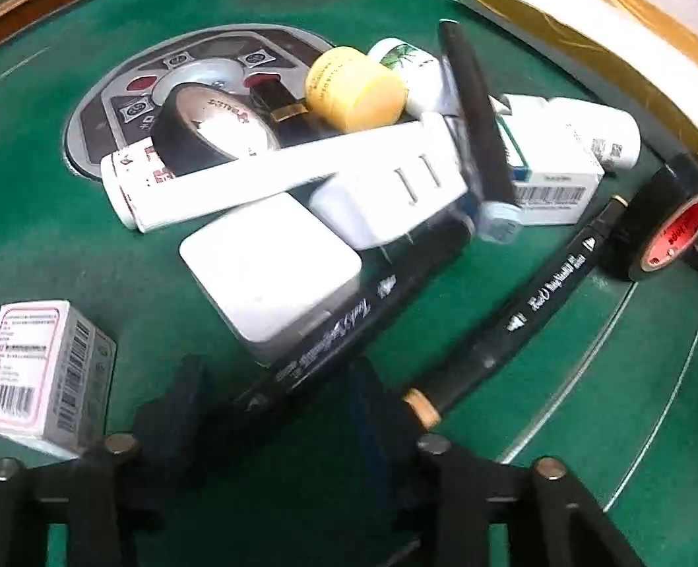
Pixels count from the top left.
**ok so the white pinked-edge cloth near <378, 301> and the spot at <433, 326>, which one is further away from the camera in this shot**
This image doesn't seem to have a white pinked-edge cloth in it.

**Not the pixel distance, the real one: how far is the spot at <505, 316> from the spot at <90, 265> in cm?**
Just about 17 centimeters.

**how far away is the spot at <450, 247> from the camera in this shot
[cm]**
Its depth is about 14 centimeters.

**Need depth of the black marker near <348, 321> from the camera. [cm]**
Approximately 13 centimeters.

